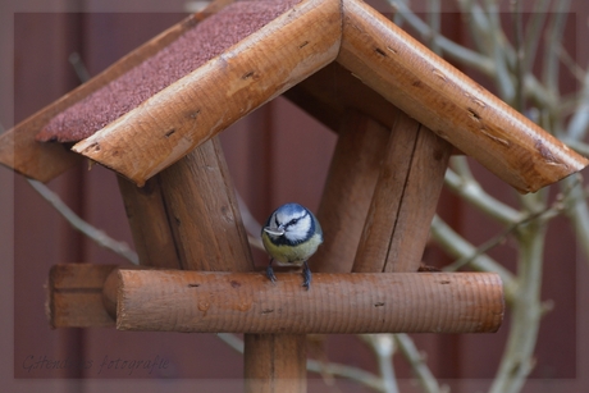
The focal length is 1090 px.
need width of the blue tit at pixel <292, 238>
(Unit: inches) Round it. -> approximately 2 in
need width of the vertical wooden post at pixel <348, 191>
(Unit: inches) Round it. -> approximately 2 in
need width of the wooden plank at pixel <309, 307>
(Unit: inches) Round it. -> approximately 2 in
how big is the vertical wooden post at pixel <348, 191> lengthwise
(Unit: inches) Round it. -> approximately 7 in
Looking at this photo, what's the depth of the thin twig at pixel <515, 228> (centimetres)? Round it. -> approximately 123 cm
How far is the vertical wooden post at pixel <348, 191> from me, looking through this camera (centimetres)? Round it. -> approximately 119 cm
